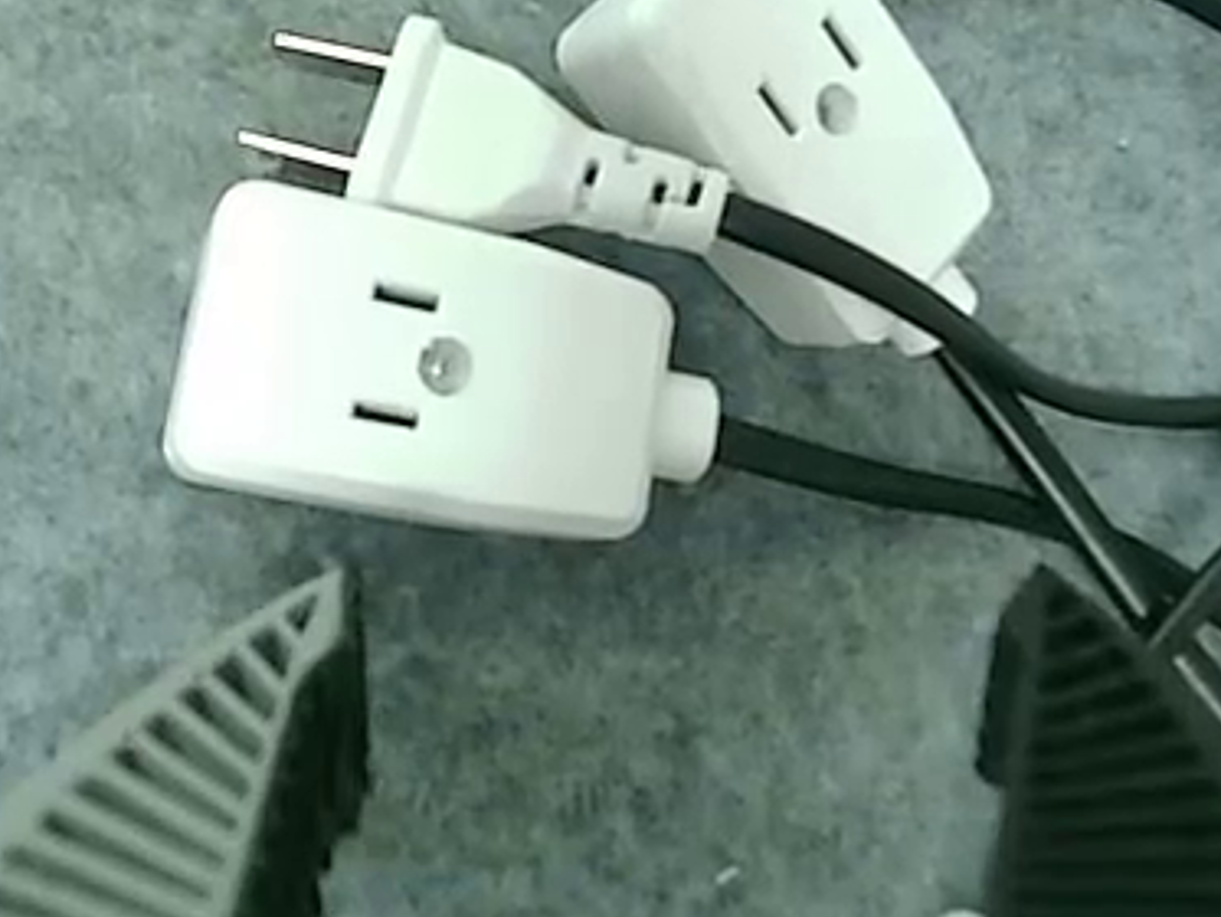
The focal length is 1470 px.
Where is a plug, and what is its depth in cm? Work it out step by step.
Location: (384, 361)
Edges: (187, 322), (715, 432)
Size in the image = sqrt((715 - 187)^2 + (432 - 322)^2) = 539 px
Real size: about 5.7 cm
Distance from the camera = focal length * real size / size in the image = 1470 * 5.7 / 539 = 15.5 cm
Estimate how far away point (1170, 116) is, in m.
0.210
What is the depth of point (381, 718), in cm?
15.9
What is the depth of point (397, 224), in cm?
15.1
